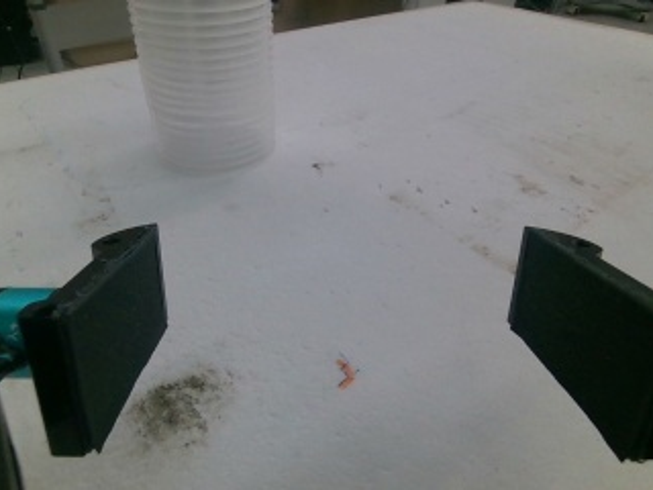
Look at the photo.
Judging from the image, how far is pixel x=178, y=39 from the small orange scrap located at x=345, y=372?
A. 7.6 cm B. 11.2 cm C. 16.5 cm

C. 16.5 cm

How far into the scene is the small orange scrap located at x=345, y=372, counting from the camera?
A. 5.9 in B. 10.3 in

A. 5.9 in

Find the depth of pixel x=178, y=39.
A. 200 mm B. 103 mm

A. 200 mm

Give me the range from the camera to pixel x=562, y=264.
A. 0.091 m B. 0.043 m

A. 0.091 m

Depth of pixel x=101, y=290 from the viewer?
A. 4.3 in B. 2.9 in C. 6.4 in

B. 2.9 in

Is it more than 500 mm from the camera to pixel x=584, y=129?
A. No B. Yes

A. No

